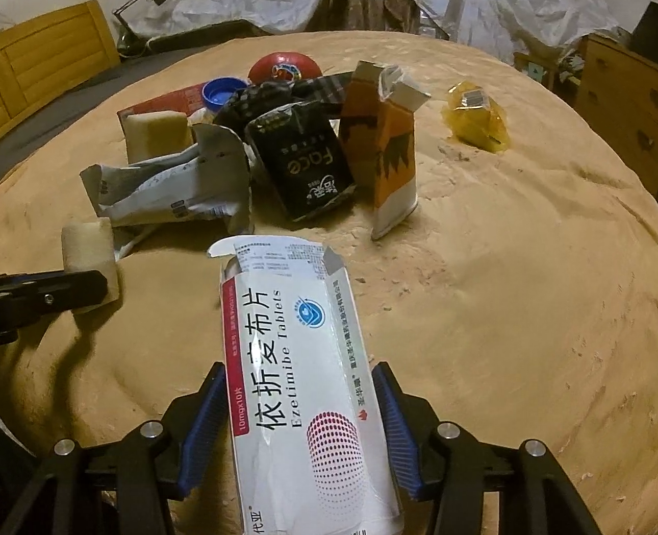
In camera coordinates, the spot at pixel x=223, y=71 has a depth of 546 mm.
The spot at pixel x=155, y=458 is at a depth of 58 mm.
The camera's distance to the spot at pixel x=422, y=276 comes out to 159 mm.
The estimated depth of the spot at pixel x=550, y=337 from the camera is 131 mm.
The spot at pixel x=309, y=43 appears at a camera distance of 772 mm.
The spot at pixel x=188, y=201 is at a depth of 152 mm.
